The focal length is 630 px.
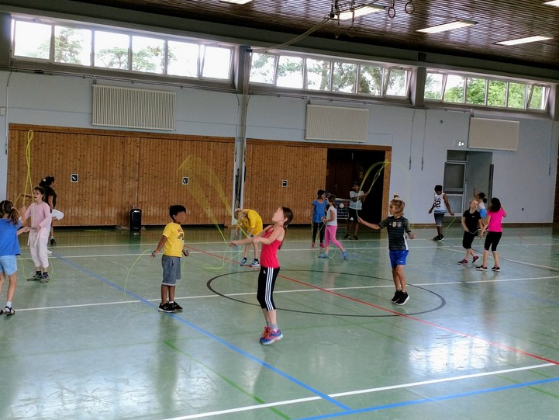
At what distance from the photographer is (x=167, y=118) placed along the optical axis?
832 inches

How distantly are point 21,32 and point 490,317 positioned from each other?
15445 millimetres

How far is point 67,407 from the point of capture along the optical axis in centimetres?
596

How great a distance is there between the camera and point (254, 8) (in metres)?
19.3

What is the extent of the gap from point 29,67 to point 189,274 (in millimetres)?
9751

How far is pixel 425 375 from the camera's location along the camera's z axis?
7688 millimetres

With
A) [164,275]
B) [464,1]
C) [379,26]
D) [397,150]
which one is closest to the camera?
[164,275]

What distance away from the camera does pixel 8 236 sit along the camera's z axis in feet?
28.9

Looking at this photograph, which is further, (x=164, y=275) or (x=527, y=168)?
(x=527, y=168)

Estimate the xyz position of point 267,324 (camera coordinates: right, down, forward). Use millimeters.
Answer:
(-166, 1525, 8596)

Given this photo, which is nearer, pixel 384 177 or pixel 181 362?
pixel 181 362

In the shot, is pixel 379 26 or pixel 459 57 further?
pixel 459 57

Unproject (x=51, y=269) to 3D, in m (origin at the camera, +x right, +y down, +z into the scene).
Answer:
(-4.68, 1.22, 12.83)

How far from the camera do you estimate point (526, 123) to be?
30.1 meters

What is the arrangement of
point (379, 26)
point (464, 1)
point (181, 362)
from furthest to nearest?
point (379, 26) → point (464, 1) → point (181, 362)

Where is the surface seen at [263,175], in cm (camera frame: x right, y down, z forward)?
(-62, -130, 2344)

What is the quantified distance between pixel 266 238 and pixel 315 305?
2861 mm

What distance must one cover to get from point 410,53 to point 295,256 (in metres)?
13.0

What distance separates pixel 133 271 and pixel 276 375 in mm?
6605

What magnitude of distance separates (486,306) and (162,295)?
5928 mm

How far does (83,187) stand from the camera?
20.0m

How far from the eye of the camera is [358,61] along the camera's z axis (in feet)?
82.0

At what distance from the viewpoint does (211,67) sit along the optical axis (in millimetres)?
22191
